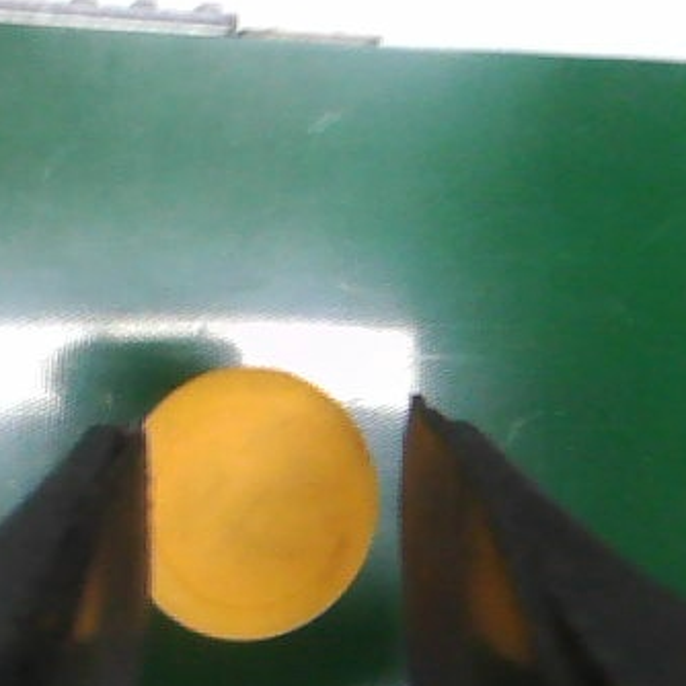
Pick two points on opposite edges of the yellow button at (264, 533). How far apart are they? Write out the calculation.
Real size: about 3.8 cm
Edges: (258, 369), (268, 638)
Size in pixels = sqrt((268 - 258)^2 + (638 - 369)^2) = 269 px
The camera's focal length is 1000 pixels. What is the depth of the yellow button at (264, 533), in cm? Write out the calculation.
Distance from the camera = focal length * real size / size in pixels = 1000 * 3.8 / 269 = 14.1 cm
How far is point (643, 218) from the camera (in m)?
0.232
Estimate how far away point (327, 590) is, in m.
0.147
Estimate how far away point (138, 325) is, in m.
0.219
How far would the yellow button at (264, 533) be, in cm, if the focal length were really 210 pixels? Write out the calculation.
Distance from the camera = focal length * real size / size in pixels = 210 * 3.8 / 269 = 3.0 cm
